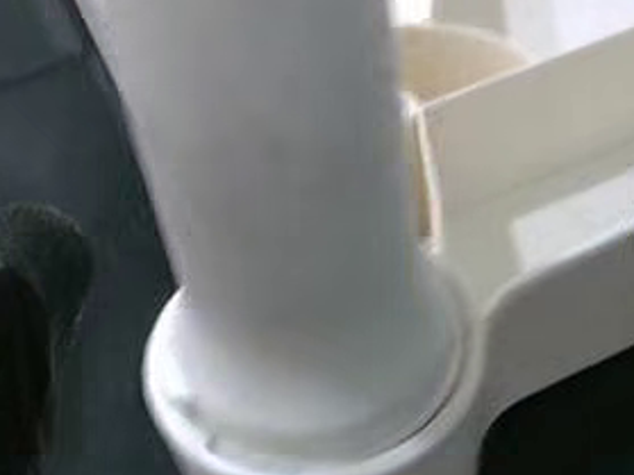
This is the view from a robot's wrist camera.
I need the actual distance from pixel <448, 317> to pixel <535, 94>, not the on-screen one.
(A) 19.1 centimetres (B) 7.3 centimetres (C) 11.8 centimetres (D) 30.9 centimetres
(B)
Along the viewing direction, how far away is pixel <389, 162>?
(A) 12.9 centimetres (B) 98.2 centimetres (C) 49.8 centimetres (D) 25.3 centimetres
(A)
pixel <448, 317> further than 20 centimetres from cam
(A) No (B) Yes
(A)
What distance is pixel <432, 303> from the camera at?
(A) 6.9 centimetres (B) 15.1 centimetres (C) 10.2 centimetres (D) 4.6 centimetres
(B)
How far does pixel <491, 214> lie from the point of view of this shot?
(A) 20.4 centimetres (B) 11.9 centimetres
(A)
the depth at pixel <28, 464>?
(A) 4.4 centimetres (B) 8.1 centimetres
(B)
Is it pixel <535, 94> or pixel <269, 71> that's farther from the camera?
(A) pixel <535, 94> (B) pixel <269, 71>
(A)
